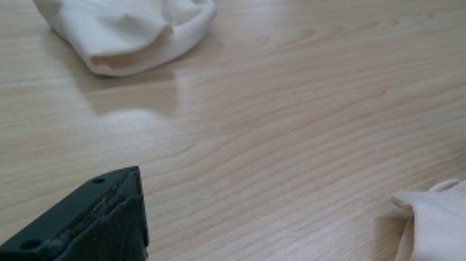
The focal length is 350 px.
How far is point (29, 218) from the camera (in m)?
0.15
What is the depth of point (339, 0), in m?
0.38
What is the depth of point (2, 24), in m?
0.23
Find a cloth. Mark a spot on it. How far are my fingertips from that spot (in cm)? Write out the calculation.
Where the fingertips would meet: pixel (307, 198), depth ~ 11.4 cm
Cloth: pixel (126, 36), depth ~ 20.8 cm
Forward = object depth - fingertip depth = 20.8 - 11.4 = 9.4 cm
Right of the fingertips ~ -10.0 cm
Down from the fingertips ~ -9.1 cm
Distance = sqrt(forward**2 + right**2 + down**2) = sqrt(9.4**2 + (-10.0)**2 + (-9.1)**2) = 16.5 cm
